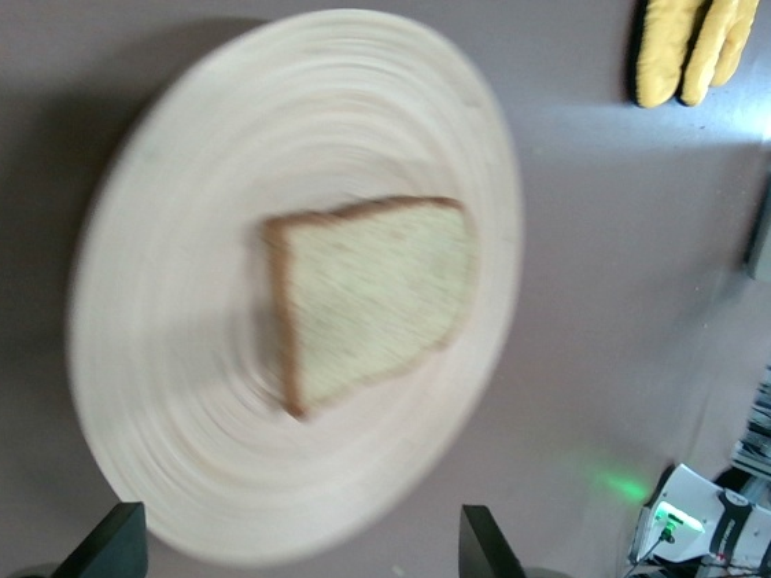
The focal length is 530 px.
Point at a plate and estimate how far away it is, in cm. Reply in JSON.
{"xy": [342, 106], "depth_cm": 28.3}
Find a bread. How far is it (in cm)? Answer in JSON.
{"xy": [373, 278], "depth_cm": 31.7}
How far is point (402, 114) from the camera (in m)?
0.31
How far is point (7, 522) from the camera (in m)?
0.25
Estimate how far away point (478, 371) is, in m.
0.47
